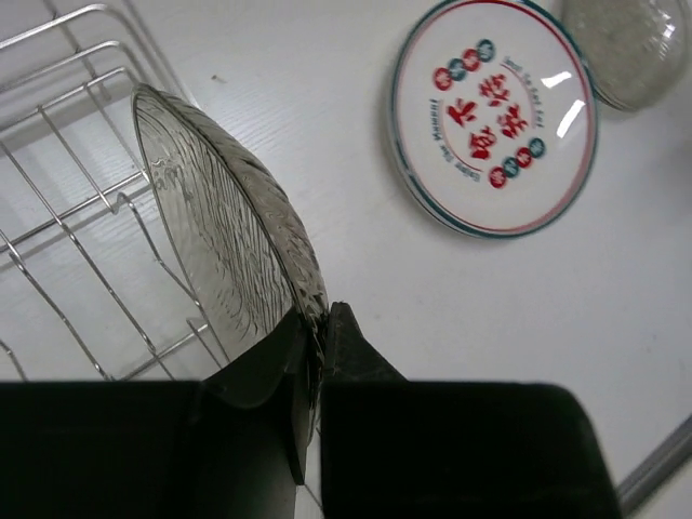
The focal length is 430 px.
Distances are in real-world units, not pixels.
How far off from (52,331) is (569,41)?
0.46 metres

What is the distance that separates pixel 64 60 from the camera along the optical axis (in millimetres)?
279

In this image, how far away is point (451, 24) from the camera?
335 mm

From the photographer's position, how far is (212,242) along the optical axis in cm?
18.3

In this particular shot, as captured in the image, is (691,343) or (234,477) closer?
(234,477)

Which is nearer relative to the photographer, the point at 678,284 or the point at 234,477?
the point at 234,477

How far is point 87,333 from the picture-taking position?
290 millimetres

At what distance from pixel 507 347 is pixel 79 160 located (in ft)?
1.25

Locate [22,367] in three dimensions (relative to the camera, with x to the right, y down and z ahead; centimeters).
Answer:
(-21.0, 6.9, 27.9)

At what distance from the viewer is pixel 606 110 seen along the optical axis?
1.365 feet

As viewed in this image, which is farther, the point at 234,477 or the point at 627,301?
the point at 627,301

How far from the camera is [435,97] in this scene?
13.47 inches

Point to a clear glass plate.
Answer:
(228,231)

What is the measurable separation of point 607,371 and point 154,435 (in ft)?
1.64

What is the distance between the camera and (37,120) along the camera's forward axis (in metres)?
0.28

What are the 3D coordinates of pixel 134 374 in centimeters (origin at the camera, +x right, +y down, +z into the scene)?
(-14.4, 7.9, 29.9)

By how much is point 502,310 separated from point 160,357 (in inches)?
11.53

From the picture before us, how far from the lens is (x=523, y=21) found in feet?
1.15
